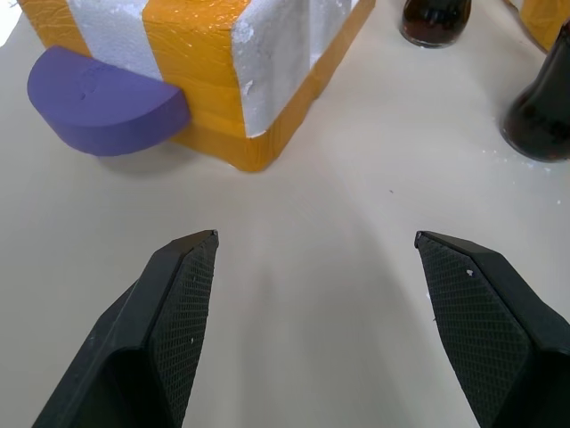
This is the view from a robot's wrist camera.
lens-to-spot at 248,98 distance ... 189 mm.
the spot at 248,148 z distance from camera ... 216 mm.
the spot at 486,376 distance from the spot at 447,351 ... 17 mm.
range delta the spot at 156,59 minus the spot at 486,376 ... 121 mm.
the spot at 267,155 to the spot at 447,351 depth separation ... 140 mm.
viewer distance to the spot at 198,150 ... 240 mm.
